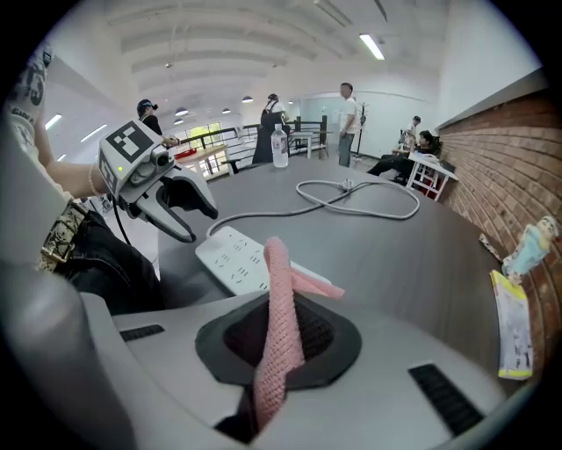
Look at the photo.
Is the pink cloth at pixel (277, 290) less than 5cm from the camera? No
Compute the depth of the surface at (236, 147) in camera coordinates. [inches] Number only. 113.5
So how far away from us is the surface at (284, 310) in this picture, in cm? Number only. 7.6
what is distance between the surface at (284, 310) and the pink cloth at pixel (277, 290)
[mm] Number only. 15
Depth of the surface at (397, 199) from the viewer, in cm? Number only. 36.5
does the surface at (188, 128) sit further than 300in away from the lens No
